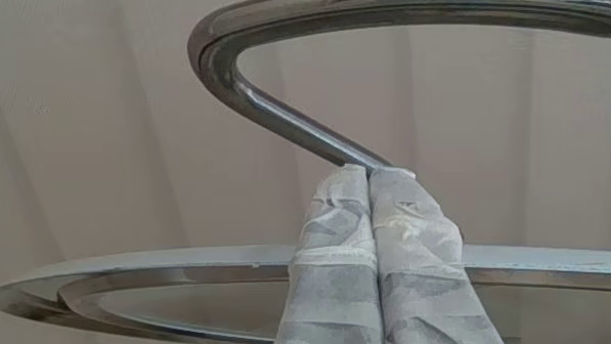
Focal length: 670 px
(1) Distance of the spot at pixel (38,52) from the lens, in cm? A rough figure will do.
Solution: 33cm
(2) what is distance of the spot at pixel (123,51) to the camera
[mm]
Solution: 340mm
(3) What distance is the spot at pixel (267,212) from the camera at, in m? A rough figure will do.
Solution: 0.40m
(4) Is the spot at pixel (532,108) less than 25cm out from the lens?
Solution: no
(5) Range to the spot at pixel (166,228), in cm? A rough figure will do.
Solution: 39cm
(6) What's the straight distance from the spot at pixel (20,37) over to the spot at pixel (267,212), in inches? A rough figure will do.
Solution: 6in
